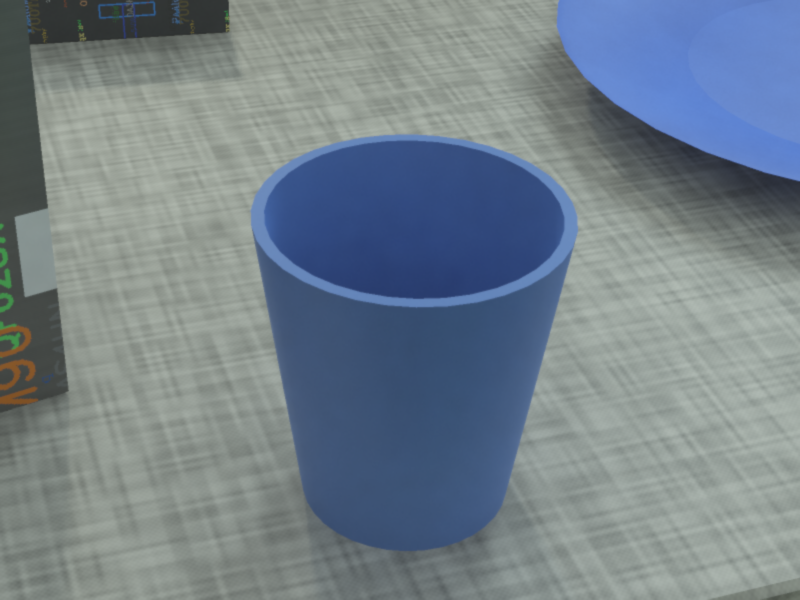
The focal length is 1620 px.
**Of the two, point column 556, row 362 and the cup @ column 407, row 369, which one is farther back?**
Point column 556, row 362 is further.

**Please tell me the depth of point column 725, row 129 as seen from the camera. In cm, please.**
It's roughly 54.2 centimeters from the lens.

**Looking at this photo, is point column 144, row 29 farther from the camera than point column 110, row 228?**
Yes

**Which is nearer to the camera, would you say: point column 526, row 50 or point column 503, row 355?**
Point column 503, row 355 sits closer.

**If I'm looking through this camera, how far away is point column 127, row 229? In cm, please.**
I'd say 50.1 centimeters.

**Tell me how far it is between the cup @ column 407, row 369 and point column 127, row 229. In cm, please.**
About 18.2 centimeters.

